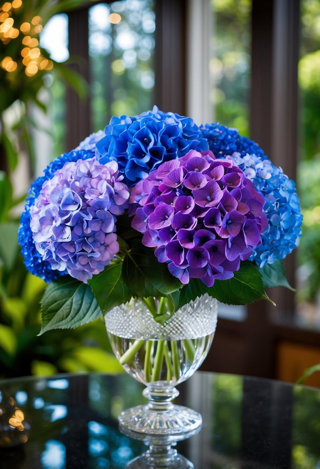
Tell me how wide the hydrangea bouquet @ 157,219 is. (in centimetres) ~39.0 cm.
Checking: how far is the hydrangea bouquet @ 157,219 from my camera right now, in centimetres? ~112.5 cm.
